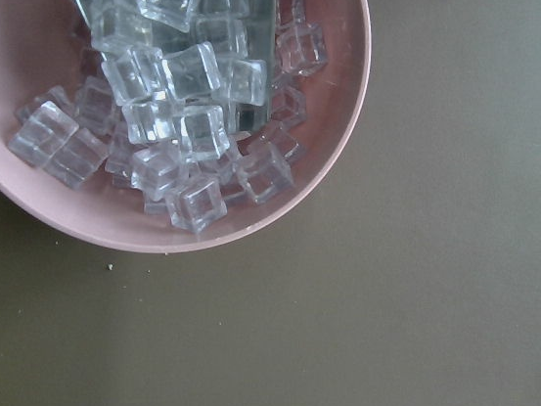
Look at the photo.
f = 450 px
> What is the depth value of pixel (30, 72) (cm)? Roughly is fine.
Roughly 25cm.
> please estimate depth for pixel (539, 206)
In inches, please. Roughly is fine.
Roughly 14in.
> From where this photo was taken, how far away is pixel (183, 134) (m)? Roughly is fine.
Roughly 0.22m.
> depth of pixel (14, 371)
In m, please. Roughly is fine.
Roughly 0.31m.
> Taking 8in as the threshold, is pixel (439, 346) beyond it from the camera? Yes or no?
Yes.
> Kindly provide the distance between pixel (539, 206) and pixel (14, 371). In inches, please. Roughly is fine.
Roughly 16in.
